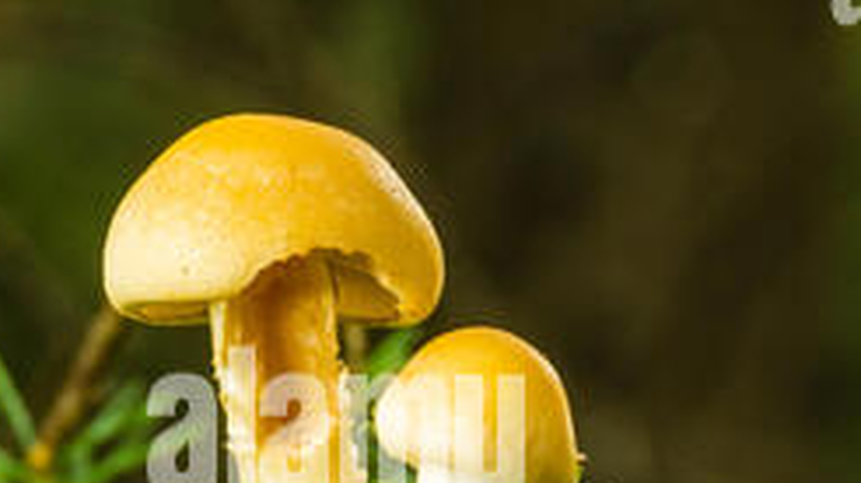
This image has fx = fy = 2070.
Input: What is the longest measurement of the yellow mushroom cap with spots at column 271, row 222? (Unit: centimeters) No need to be exact.
Output: Roughly 3 cm at its longest.
Input: Depth reading at the mushroom stem at column 288, row 439? (Unit: centimeters) No need to be exact.
Output: 24 cm or so.
Input: Please estimate how far the yellow mushroom cap with spots at column 271, row 222 lies from the mushroom stem at column 288, row 439. (Unit: centimeters) No need to be exact.
Output: Roughly 3 cm.
